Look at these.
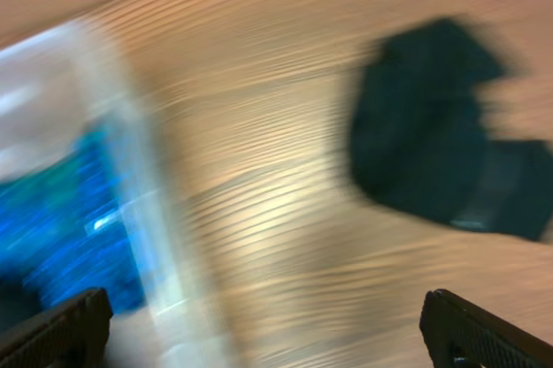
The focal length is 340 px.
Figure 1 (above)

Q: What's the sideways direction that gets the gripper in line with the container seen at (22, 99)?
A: Left
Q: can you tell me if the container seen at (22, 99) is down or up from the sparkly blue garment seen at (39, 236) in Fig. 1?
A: Up
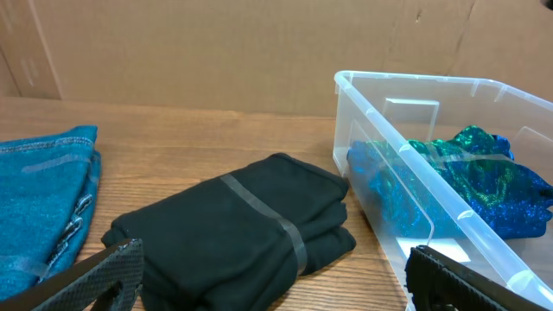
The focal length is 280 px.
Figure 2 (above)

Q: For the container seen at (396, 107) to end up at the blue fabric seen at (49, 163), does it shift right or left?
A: Left
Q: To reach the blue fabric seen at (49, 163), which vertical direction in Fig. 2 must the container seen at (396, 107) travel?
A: Down
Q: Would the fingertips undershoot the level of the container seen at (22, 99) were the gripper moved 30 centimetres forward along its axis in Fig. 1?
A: No
